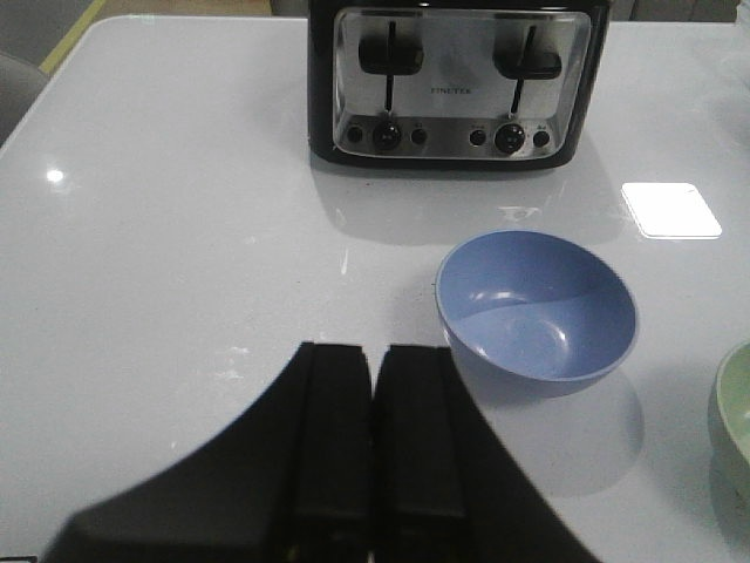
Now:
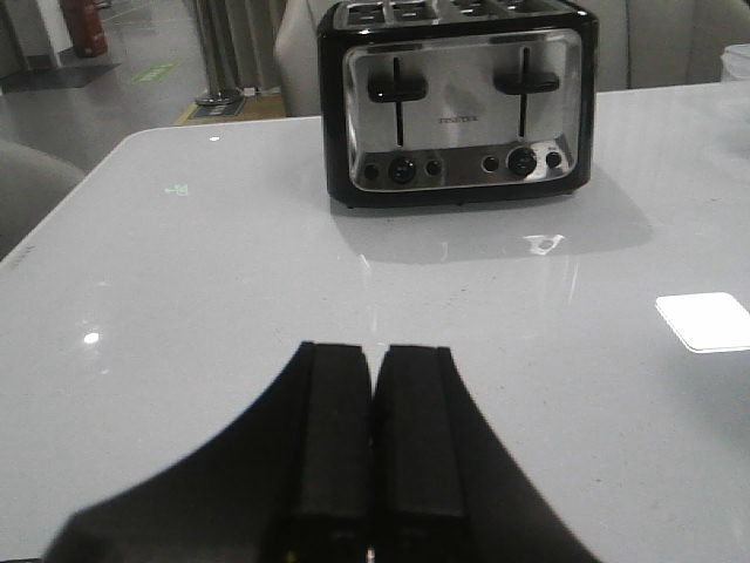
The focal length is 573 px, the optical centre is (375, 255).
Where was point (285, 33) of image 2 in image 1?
out of view
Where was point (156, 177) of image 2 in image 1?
[124, 92]
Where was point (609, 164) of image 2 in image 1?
[598, 131]
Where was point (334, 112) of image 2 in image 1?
[322, 73]
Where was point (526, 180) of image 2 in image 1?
[511, 157]
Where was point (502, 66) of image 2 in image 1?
[504, 42]
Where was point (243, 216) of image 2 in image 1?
[218, 160]
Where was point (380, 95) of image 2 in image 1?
[371, 66]
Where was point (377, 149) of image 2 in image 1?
[363, 112]
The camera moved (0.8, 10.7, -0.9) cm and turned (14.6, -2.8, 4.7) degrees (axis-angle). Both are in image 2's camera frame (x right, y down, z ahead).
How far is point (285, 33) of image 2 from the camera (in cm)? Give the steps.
In image 1: out of view, so can't triangulate
Depth ~ 130.6 cm
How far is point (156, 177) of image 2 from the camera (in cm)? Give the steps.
In image 1: (124, 92)
Lens distortion: small
Corrected for the turn = (124, 92) rotated by (-14.6, 2.8, -4.7) degrees = (159, 262)
Parallax in y = 262 - 177 = 85 px
Pixels from centre = 262 - 255 = 7 px
Depth = (focal length * move down - pixels from centre * move ahead) / parallax = (573 * 10.7 - 7 * (-0.9)) / 85 = (6131.1 - (-6.3)) / 85 = 6137.4 / 85 = 72.2 cm
